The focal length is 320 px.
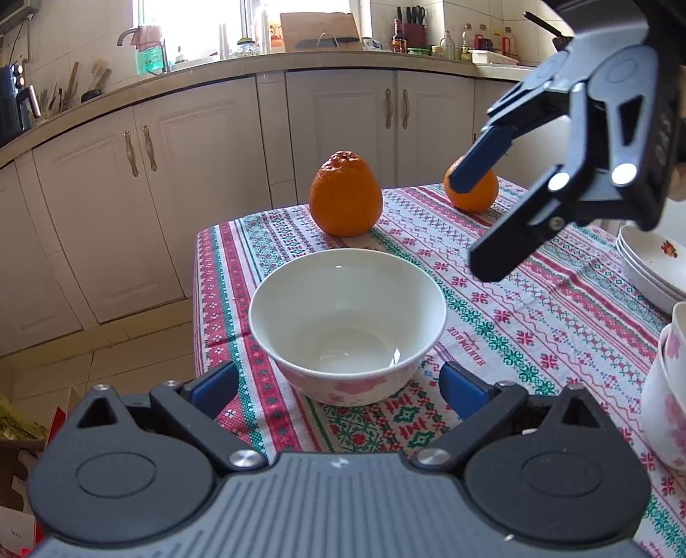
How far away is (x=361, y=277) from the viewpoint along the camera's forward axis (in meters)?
0.215

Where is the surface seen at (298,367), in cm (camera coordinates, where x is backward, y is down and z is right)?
(-13.5, 3.4, -1.8)

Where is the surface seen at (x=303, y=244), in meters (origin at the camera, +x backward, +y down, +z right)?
(-0.346, -0.049, -0.040)

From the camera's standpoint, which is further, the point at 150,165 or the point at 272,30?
the point at 272,30

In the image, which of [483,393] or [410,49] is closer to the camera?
[483,393]

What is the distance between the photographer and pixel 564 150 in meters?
0.754

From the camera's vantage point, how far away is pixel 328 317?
21.5cm

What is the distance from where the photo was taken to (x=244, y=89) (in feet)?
2.493

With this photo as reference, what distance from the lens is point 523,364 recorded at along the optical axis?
0.193 m

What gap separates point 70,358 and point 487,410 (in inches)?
56.18

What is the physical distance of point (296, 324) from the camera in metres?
0.198

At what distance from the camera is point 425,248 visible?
32.7 cm

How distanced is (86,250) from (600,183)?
115.2 cm

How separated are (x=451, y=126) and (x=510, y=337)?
1123 millimetres

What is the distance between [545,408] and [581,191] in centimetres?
6.7

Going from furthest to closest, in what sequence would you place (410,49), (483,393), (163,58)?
(410,49), (163,58), (483,393)

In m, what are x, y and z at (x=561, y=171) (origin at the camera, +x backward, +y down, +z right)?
(-0.080, -0.038, 0.072)

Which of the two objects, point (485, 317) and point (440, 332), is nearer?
point (440, 332)

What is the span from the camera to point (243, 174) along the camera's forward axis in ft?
2.965

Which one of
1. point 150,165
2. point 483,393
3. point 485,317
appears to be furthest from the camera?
point 150,165

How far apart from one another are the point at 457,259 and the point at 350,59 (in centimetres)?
81.2

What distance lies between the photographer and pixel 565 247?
330 mm

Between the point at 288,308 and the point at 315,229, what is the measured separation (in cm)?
19.3
